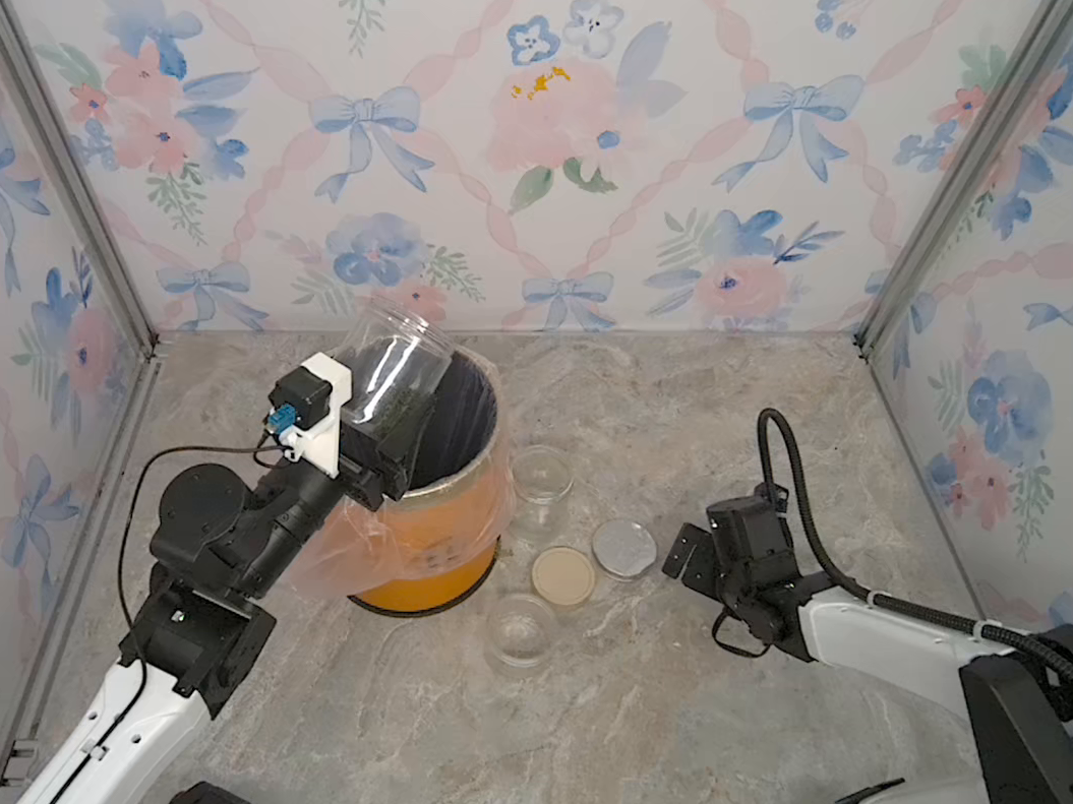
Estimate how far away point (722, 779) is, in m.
0.822
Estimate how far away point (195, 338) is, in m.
1.239
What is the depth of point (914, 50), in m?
0.917
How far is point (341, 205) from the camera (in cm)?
108.5
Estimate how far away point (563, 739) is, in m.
0.845
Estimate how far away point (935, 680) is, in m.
0.527
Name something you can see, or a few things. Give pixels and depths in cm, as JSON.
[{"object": "glass jar with tea leaves", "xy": [542, 477], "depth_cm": 94.2}, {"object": "beige jar lid", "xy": [562, 576], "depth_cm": 95.4}, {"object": "grey metal jar lid", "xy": [623, 549], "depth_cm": 99.0}]
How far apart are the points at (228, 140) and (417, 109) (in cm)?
25.6
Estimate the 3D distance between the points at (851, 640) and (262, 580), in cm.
46.4
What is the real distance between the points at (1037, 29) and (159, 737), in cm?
113.6
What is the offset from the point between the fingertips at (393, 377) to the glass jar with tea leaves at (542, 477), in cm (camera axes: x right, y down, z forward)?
15.7, 10.8, 30.5
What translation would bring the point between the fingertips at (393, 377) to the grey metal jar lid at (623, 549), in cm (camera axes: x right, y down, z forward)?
26.7, 20.6, 35.3
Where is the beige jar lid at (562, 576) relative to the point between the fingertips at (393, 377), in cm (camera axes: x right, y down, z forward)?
18.3, 23.5, 31.8
